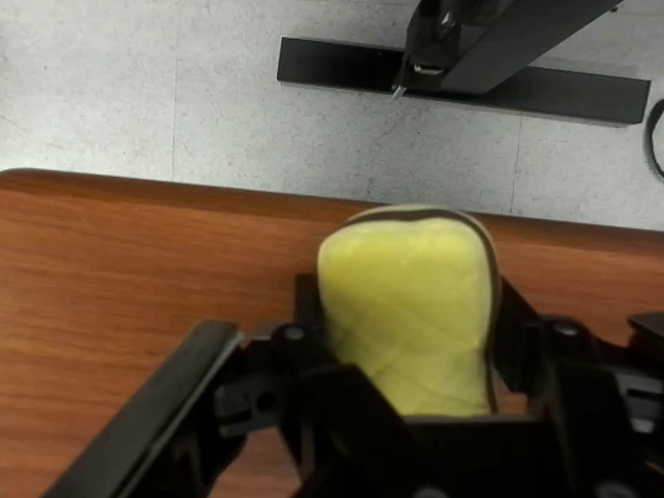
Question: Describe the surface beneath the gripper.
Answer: It is a brown tabletop with a wood-grain finish.

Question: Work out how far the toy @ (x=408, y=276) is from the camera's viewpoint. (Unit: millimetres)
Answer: 151 mm.

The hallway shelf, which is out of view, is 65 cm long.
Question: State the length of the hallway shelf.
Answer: 65 cm

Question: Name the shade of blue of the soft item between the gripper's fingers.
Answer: The soft item is not blue; it is yellow with a brown edge.

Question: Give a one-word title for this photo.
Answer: Gripping

